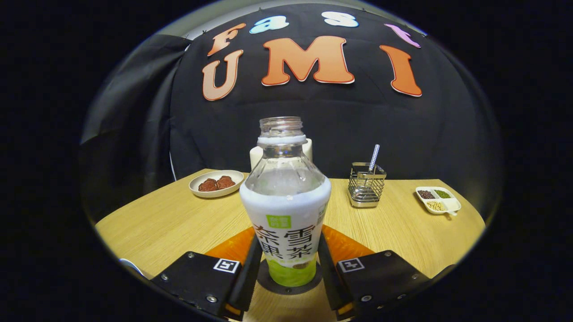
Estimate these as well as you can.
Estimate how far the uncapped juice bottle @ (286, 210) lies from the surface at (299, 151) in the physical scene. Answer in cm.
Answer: 4.0
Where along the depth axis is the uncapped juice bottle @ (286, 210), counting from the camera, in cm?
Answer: 6.7
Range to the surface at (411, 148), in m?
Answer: 0.401
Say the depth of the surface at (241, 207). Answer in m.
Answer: 0.311
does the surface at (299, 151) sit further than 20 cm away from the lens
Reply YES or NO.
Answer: NO
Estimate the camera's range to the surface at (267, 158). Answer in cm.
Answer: 8.6
